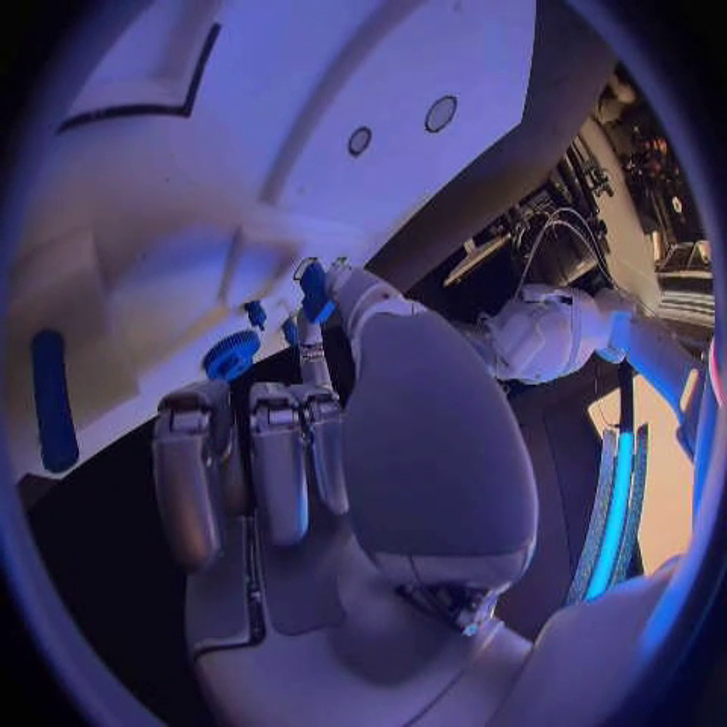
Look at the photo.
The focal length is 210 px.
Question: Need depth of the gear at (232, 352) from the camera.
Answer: 16.5 centimeters

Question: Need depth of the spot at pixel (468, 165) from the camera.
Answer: 13.9 centimeters

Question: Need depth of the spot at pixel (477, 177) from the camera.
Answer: 16.8 centimeters

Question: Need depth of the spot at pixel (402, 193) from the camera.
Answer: 13.3 centimeters

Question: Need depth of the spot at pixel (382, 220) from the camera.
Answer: 15.6 centimeters

